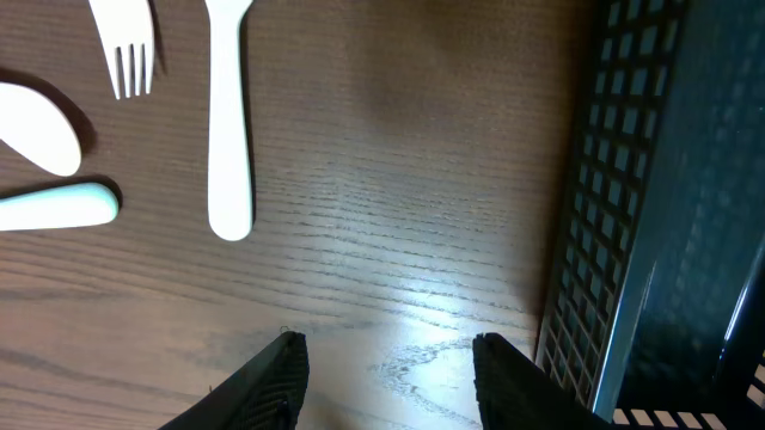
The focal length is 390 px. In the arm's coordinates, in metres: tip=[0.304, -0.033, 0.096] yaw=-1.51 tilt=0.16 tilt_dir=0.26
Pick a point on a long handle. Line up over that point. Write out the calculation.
Long handle: at (230, 189)
Going straight down, the gripper lands at: (390, 219)
Offset right in the image: about -0.079 m
Offset up in the image: about 0.016 m
Image right, in the arm's axes = (cos(yaw), sin(yaw)) = (cos(-1.51), sin(-1.51)) = (0.061, -0.998)
Image up, in the arm's axes = (-sin(yaw), cos(yaw)) = (0.998, 0.061)
Move = offset right * image right + offset up * image up = -0.079 * (0.061, -0.998) + 0.016 * (0.998, 0.061) = (0.011, 0.080) m
New position = tip + move = (0.304, -0.033) + (0.011, 0.080) = (0.315, 0.047) m
Length of the move = sqrt(0.011^2 + 0.080^2) = 0.081 m
Lined up before moving (within 0.02 m)? 0.081 >= 0.02, so no
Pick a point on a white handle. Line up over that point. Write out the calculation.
White handle: at (80, 204)
Going straight down, the gripper lands at: (390, 219)
Offset right in the image: about -0.158 m
Offset up in the image: about 0.007 m
Image right, in the arm's axes = (cos(yaw), sin(yaw)) = (cos(-1.51), sin(-1.51)) = (0.061, -0.998)
Image up, in the arm's axes = (-sin(yaw), cos(yaw)) = (0.998, 0.061)
Move = offset right * image right + offset up * image up = -0.158 * (0.061, -0.998) + 0.007 * (0.998, 0.061) = (-0.003, 0.158) m
New position = tip + move = (0.304, -0.033) + (-0.003, 0.158) = (0.301, 0.125) m
Length of the move = sqrt((-0.003)^2 + 0.158^2) = 0.158 m
Lined up before moving (within 0.02 m)? 0.158 >= 0.02, so no
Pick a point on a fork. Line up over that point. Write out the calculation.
Fork: at (117, 35)
Going straight down, the gripper lands at: (390, 219)
Offset right in the image: about -0.123 m
Offset up in the image: about 0.087 m
Image right, in the arm's axes = (cos(yaw), sin(yaw)) = (cos(-1.51), sin(-1.51)) = (0.061, -0.998)
Image up, in the arm's axes = (-sin(yaw), cos(yaw)) = (0.998, 0.061)
Move = offset right * image right + offset up * image up = -0.123 * (0.061, -0.998) + 0.087 * (0.998, 0.061) = (0.079, 0.128) m
New position = tip + move = (0.304, -0.033) + (0.079, 0.128) = (0.383, 0.095) m
Length of the move = sqrt(0.079^2 + 0.128^2) = 0.150 m
Lined up before moving (within 0.02 m)? 0.150 >= 0.02, so no
